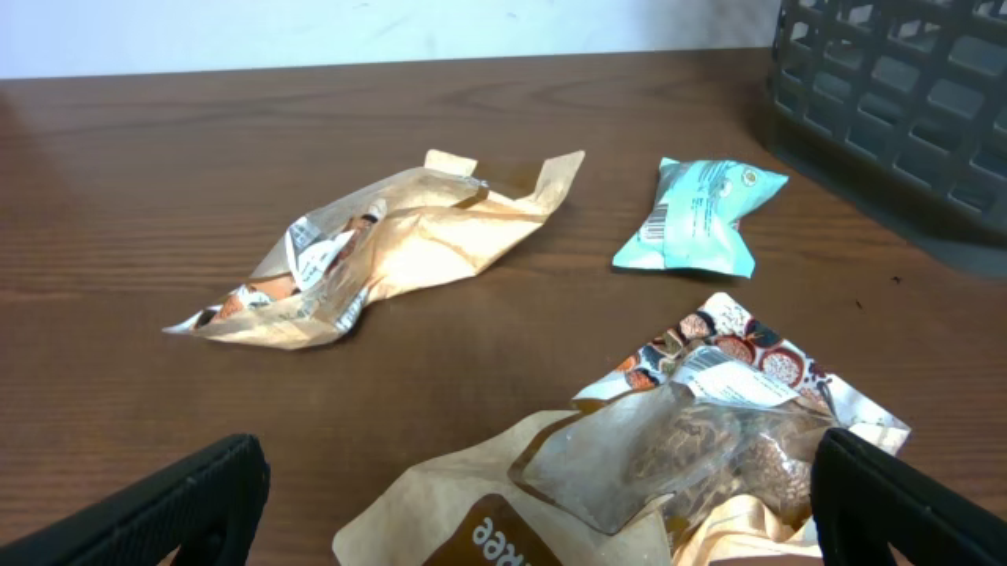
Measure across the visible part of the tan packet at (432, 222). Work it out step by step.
Real size ≈ 21.9 cm
Edges: (209, 337), (563, 156)
Size in the image = √((563 − 209)² + (337 − 156)²) = 398 px
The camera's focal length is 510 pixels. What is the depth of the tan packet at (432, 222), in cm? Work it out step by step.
Distance = focal length × real size / size in the image = 510 × 21.9 / 398 = 28.1 cm
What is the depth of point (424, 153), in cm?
42.6
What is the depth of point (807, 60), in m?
0.355
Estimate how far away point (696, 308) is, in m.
0.297
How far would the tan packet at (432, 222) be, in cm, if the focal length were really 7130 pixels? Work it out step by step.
Distance = focal length × real size / size in the image = 7130 × 21.9 / 398 = 392.3 cm
